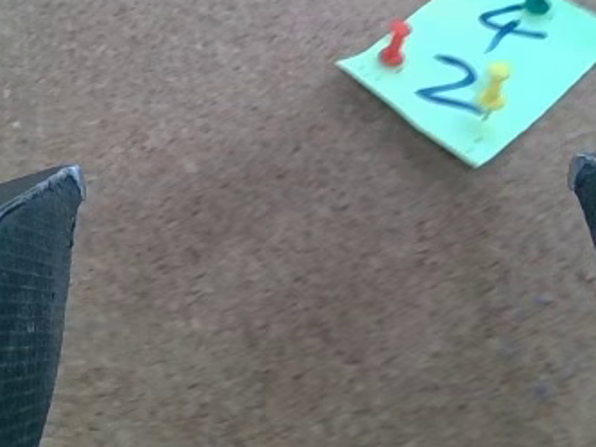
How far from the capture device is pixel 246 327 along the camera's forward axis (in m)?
0.174

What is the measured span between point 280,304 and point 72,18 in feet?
0.378

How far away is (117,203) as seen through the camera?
0.188 meters

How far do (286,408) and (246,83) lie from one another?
9.5 cm

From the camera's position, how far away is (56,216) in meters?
0.086

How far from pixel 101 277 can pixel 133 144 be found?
0.133 feet

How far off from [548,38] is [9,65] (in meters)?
0.167

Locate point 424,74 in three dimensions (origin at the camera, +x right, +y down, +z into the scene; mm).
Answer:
(38, -45, 211)

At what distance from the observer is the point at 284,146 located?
199 millimetres

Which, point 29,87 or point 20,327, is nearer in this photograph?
point 20,327

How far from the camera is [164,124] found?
200 mm

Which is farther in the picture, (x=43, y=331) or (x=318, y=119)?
(x=318, y=119)

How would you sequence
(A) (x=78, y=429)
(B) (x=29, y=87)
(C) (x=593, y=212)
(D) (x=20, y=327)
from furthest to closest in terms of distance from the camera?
(B) (x=29, y=87), (A) (x=78, y=429), (C) (x=593, y=212), (D) (x=20, y=327)

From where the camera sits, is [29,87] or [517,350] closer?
[517,350]

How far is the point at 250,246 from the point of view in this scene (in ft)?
0.603

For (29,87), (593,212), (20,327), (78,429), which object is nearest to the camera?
(20,327)

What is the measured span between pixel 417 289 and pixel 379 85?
0.209 feet

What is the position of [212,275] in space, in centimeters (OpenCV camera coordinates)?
(-2.2, 1.3, 18.0)

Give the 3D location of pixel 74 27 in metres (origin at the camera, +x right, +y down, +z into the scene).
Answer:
(-0.071, -0.062, 0.215)

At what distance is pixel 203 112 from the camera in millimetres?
202

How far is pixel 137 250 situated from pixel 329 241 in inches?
1.96

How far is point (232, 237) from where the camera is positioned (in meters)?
0.185

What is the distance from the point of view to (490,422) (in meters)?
0.167
